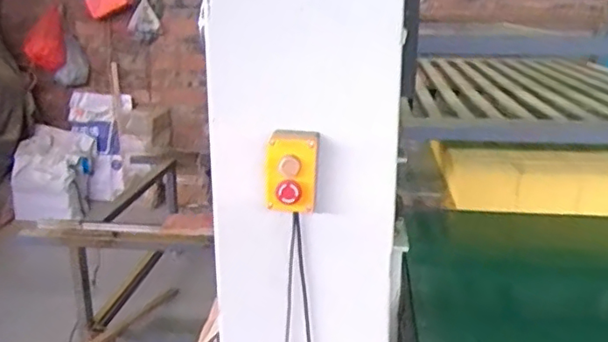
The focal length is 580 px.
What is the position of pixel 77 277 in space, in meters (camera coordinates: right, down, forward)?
(-0.845, 0.398, 2.156)

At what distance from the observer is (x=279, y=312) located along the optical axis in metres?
0.985

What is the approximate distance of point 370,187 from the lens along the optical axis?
90.7 centimetres

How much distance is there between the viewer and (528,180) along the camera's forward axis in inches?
59.23

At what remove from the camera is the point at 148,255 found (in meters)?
2.522

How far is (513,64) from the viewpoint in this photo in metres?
2.658

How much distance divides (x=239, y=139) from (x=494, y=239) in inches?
36.58

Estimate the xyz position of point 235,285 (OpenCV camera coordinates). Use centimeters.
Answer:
(-11.5, 19.2, 97.5)

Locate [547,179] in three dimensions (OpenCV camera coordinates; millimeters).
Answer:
(624, 23, 1509)

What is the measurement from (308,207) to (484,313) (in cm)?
48.0

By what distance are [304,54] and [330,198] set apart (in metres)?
0.225

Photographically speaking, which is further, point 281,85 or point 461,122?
point 461,122

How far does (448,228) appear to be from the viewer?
1622mm

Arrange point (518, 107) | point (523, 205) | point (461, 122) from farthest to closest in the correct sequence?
point (518, 107)
point (461, 122)
point (523, 205)

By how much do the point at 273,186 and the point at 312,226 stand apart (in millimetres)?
104

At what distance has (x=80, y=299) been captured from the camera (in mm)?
2146

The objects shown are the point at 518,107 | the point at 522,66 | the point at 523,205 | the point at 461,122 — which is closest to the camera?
the point at 523,205

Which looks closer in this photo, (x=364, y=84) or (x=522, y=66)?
(x=364, y=84)

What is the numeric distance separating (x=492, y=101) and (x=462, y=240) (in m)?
0.714

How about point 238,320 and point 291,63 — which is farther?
point 238,320

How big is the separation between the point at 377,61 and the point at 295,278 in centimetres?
36.8

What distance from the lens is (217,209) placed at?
93.5cm

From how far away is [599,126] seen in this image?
167.6cm
